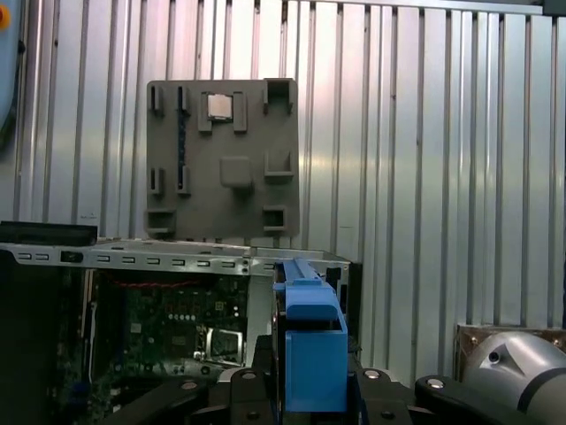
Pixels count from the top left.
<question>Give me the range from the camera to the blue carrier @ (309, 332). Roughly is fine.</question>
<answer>5 inches.</answer>
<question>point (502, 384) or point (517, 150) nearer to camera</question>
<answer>Point (502, 384).</answer>
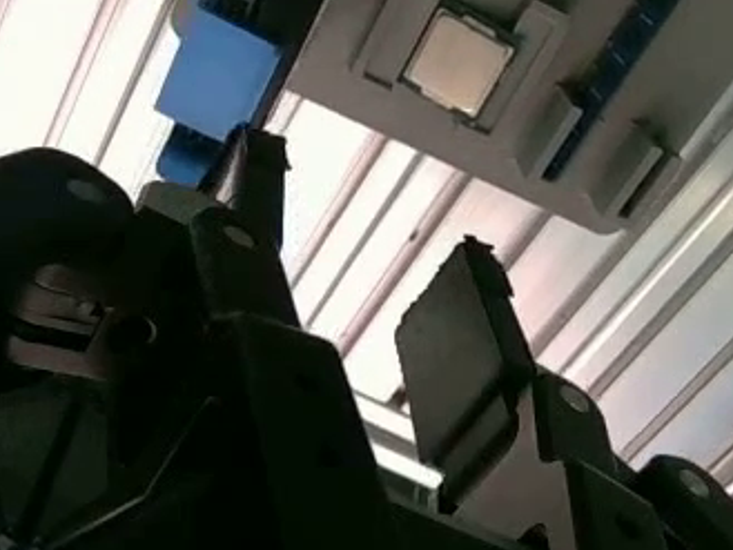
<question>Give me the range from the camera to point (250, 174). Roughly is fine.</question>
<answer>5 inches.</answer>
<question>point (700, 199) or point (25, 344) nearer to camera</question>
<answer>Point (25, 344).</answer>
